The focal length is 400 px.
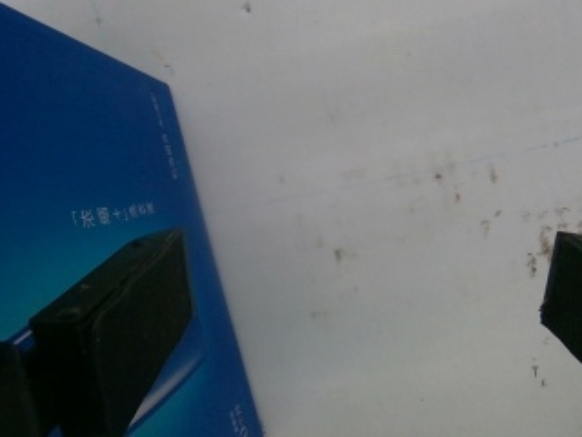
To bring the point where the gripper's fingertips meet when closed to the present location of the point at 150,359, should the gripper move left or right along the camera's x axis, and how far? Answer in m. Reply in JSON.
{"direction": "left", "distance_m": 0.047}

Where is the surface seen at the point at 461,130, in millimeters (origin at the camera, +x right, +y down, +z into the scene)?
(99, -52, 223)

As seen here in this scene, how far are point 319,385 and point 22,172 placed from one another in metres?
0.207

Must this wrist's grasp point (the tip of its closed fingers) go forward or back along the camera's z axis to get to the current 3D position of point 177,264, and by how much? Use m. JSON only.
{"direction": "back", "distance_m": 0.021}

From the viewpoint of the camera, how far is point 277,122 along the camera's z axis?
24.0 centimetres

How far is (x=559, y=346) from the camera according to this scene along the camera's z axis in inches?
9.03

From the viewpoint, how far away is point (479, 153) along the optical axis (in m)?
0.222

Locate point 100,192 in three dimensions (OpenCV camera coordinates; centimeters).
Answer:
(-7.4, -1.0, 16.1)

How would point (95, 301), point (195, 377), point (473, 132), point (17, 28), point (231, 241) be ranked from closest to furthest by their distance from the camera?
1. point (95, 301)
2. point (17, 28)
3. point (195, 377)
4. point (473, 132)
5. point (231, 241)

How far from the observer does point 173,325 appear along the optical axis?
8.9 centimetres

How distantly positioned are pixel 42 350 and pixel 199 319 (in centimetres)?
16.3

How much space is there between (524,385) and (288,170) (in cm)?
20.1

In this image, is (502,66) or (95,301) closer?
(95,301)

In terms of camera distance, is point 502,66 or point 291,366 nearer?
point 502,66

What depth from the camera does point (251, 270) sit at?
0.255m

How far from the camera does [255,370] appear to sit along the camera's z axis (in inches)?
10.42

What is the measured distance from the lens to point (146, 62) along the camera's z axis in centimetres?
24.9

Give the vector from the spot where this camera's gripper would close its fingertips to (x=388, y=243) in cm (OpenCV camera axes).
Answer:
(4.0, 0.7, 12.6)

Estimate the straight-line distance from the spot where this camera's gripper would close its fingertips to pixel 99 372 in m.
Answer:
0.072

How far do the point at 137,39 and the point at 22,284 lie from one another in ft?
0.600

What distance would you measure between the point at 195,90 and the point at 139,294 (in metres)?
0.197

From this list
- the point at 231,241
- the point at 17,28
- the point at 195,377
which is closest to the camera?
the point at 17,28

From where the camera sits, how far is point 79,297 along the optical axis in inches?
2.65

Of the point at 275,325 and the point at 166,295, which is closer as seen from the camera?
the point at 166,295

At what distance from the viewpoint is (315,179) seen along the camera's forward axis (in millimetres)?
241

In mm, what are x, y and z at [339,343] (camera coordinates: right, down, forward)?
(31, 80, 252)

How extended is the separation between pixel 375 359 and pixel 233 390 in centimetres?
9.0
